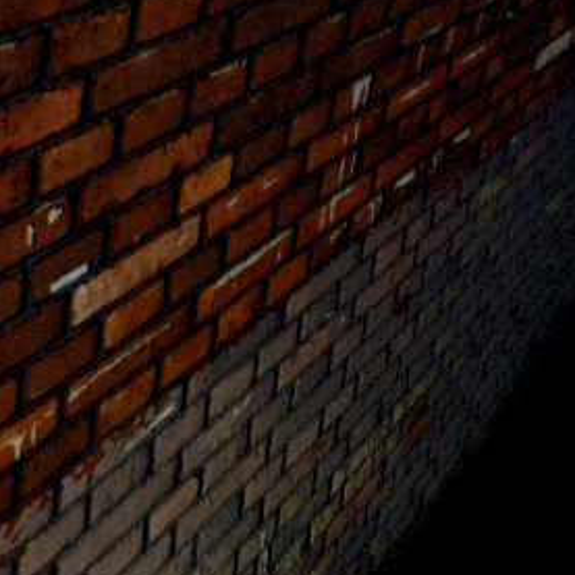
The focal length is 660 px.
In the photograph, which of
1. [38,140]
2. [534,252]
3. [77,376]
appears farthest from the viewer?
[534,252]

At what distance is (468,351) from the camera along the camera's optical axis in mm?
2582

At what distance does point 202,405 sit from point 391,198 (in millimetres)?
844

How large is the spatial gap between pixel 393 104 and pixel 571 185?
1.59m

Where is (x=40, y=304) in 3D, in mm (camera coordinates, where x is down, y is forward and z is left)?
(31, 1136, 429)

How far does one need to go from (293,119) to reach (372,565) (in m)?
1.60

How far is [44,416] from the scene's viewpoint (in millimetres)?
1192

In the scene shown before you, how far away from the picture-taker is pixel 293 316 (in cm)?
171

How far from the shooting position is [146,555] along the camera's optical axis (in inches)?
57.8

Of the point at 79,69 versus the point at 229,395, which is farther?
the point at 229,395

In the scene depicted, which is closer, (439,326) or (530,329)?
(439,326)

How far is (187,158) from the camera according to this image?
131 cm

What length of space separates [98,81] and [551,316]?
2.67 m

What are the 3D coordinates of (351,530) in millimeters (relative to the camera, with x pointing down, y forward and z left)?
(805, 2158, -210)

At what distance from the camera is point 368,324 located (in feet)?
6.56

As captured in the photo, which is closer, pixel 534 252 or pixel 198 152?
pixel 198 152

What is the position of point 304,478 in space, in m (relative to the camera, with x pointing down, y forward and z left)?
(0.56, 1.90, -0.05)

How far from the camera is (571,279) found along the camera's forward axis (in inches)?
132

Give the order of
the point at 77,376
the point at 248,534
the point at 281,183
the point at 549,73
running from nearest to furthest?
the point at 77,376 < the point at 281,183 < the point at 248,534 < the point at 549,73

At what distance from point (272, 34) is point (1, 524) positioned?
3.60ft

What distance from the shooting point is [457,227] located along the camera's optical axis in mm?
2313

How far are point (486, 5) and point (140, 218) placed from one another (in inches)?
56.1

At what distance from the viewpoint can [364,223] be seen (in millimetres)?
1869
